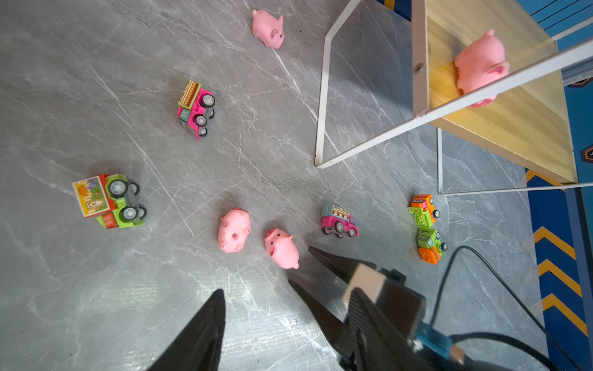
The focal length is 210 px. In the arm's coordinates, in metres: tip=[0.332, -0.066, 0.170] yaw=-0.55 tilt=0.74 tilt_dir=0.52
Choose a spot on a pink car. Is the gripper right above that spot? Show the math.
Pink car: at (196, 101)
Where the gripper would land: (230, 253)
Offset right in the picture ≈ -0.046 m
Offset up in the picture ≈ 0.149 m
Picture right, in the arm's axes = (cos(yaw), sin(yaw)) = (cos(-0.55), sin(-0.55)) = (0.853, -0.523)
Picture up, in the arm's axes = (-sin(yaw), cos(yaw)) = (0.523, 0.853)
Move = offset right × picture right + offset up × picture up = -0.046 × (0.853, -0.523) + 0.149 × (0.523, 0.853) = (0.039, 0.151) m
Goal = tip + move = (0.332, -0.066) + (0.039, 0.151) = (0.371, 0.085) m
Length of the move = √(0.039² + 0.151²) = 0.156 m
Lined up (within 0.02 m)? 0.156 ≥ 0.02, so no
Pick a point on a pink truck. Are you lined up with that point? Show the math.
Pink truck: at (338, 222)
Where the gripper would land: (230, 253)
Offset right in the picture ≈ 0.129 m
Offset up in the picture ≈ 0.031 m
Picture right, in the arm's axes = (cos(yaw), sin(yaw)) = (cos(-0.55), sin(-0.55)) = (0.853, -0.523)
Picture up, in the arm's axes = (-sin(yaw), cos(yaw)) = (0.523, 0.853)
Move = offset right × picture right + offset up × picture up = 0.129 × (0.853, -0.523) + 0.031 × (0.523, 0.853) = (0.126, -0.041) m
Goal = tip + move = (0.332, -0.066) + (0.126, -0.041) = (0.458, -0.107) m
Length of the move = √(0.126² + (-0.041)²) = 0.133 m
Lined up (within 0.02 m)? 0.133 ≥ 0.02, so no
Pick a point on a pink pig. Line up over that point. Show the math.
Pink pig: at (480, 63)
Where the gripper would land: (230, 253)
Offset right in the picture ≈ 0.147 m
Offset up in the picture ≈ 0.141 m
Picture right, in the arm's axes = (cos(yaw), sin(yaw)) = (cos(-0.55), sin(-0.55)) = (0.853, -0.523)
Picture up, in the arm's axes = (-sin(yaw), cos(yaw)) = (0.523, 0.853)
Move = offset right × picture right + offset up × picture up = 0.147 × (0.853, -0.523) + 0.141 × (0.523, 0.853) = (0.199, 0.043) m
Goal = tip + move = (0.332, -0.066) + (0.199, 0.043) = (0.531, -0.023) m
Length of the move = √(0.199² + 0.043²) = 0.204 m
Lined up to begin with (within 0.02 m)? 0.204 ≥ 0.02, so no
